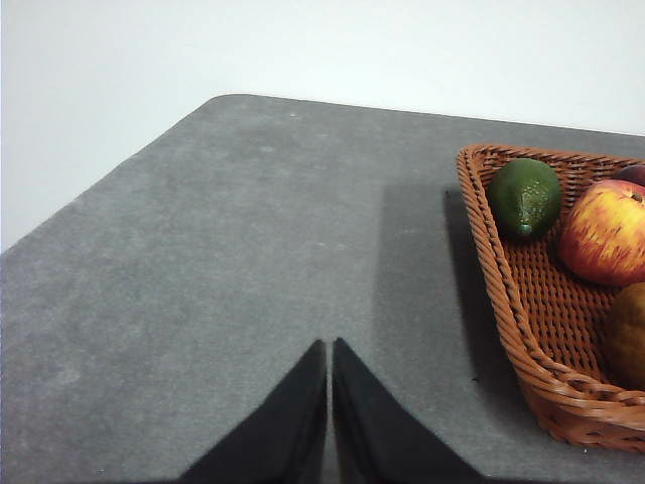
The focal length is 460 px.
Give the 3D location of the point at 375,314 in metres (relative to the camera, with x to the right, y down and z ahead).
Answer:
(0.030, 0.048, 0.307)

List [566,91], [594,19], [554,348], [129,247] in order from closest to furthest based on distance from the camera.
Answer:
[554,348]
[129,247]
[594,19]
[566,91]

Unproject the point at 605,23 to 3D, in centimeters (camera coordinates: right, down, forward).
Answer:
(36.7, -29.2, 61.0)

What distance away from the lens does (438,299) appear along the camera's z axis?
32.4 centimetres

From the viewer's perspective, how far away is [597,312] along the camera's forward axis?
311 millimetres

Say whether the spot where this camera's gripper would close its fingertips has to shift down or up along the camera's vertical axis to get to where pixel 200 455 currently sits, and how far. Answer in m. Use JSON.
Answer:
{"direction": "down", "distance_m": 0.070}

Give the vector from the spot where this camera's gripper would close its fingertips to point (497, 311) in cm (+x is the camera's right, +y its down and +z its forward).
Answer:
(8.4, 0.5, 11.0)

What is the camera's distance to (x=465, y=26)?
2.061 feet

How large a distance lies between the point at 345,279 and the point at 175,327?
0.122 meters

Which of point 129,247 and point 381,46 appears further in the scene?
point 381,46

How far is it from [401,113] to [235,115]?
0.808 feet

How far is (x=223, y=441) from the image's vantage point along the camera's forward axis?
7.7cm

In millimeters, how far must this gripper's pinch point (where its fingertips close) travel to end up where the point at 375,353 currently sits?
161

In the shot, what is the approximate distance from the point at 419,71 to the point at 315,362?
637mm

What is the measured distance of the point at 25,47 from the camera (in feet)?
2.280

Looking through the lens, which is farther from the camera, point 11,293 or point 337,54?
point 337,54

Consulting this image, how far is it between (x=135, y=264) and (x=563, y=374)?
28.1cm

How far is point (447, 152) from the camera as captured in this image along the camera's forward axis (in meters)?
0.566

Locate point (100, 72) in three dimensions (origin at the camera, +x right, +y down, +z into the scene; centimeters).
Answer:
(-35.3, -26.2, 70.6)

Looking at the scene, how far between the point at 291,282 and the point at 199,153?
0.251 metres

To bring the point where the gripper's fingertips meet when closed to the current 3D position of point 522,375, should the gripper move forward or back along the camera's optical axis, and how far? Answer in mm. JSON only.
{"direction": "forward", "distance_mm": 78}

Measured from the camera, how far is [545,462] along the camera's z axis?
0.739 ft

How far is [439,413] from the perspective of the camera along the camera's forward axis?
244mm

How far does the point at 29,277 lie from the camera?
1.031 ft

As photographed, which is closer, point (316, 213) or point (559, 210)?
point (559, 210)

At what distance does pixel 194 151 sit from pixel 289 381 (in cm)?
46.0

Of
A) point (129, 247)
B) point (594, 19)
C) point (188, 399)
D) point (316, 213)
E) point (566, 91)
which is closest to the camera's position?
point (188, 399)
